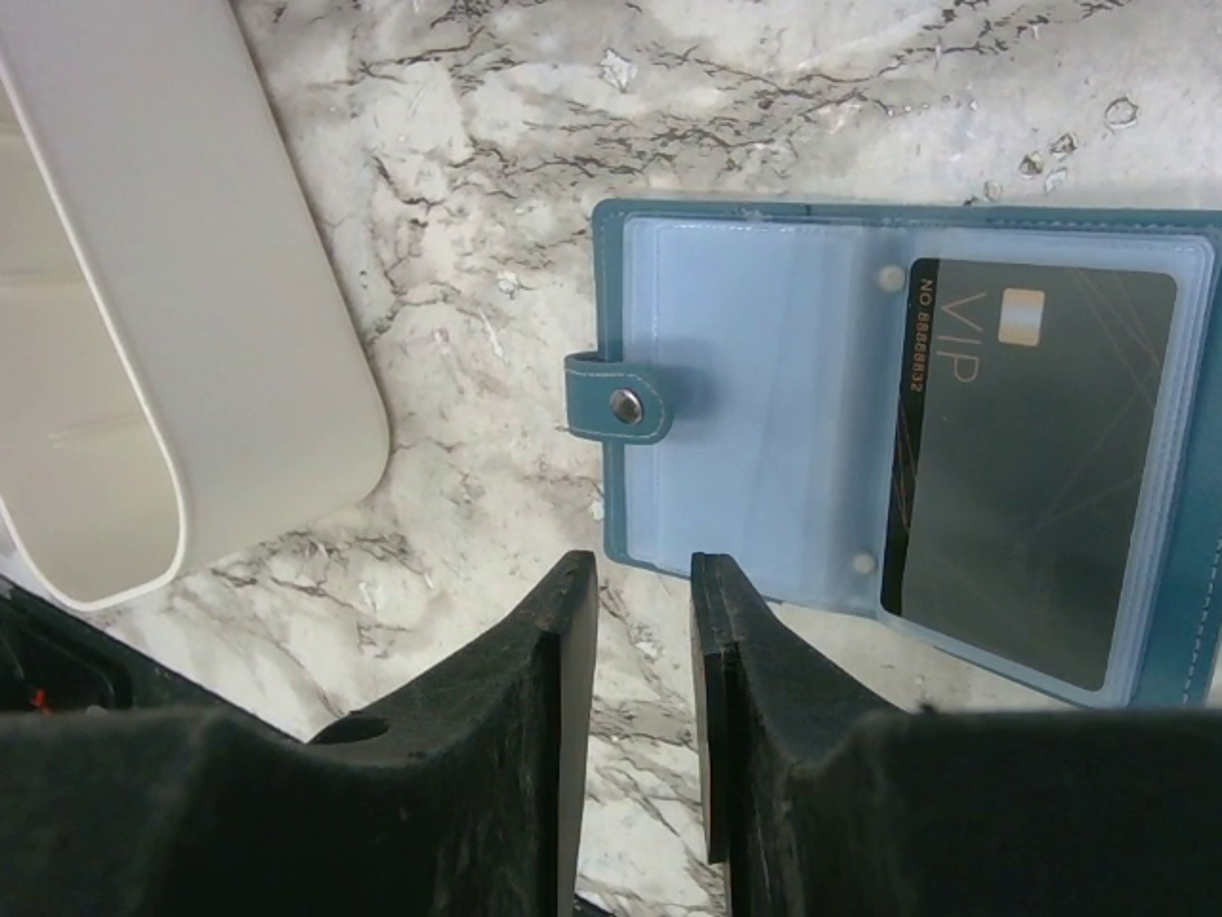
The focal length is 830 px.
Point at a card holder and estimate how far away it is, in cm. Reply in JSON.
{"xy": [730, 392], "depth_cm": 20.9}
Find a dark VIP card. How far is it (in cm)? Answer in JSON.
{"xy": [1033, 352], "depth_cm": 16.6}
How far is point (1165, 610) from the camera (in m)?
0.16
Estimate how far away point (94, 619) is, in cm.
42.3
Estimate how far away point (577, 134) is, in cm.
22.6
